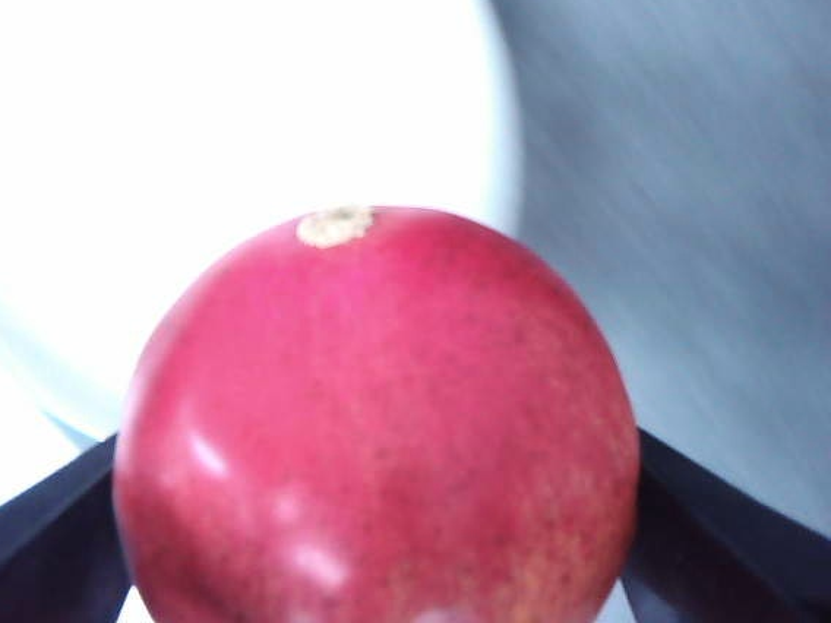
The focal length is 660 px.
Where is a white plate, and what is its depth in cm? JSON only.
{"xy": [189, 126], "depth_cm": 21.7}
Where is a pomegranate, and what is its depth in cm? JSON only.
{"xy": [378, 420], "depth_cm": 7.6}
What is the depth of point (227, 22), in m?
0.21
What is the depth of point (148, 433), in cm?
8.5
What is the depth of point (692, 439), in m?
0.20
